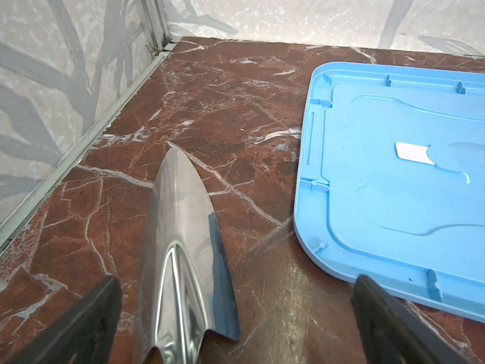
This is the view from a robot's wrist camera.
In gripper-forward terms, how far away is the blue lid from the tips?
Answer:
10 centimetres
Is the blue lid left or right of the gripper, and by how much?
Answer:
16 centimetres right
